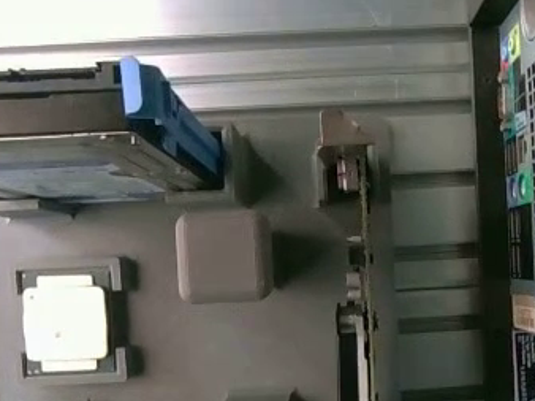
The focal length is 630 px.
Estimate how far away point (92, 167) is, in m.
0.228
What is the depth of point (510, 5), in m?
0.300
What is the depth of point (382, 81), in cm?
34.2
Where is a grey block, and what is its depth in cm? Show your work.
Pixel: (223, 246)
Endpoints: (178, 258), (271, 254)
Span in pixels = √((271 - 178)² + (258 - 254)²) = 93 px
True span ≈ 3.0 cm
Depth = focal length × true span / span in pixels = 630 × 3.0 / 93 = 20.3 cm
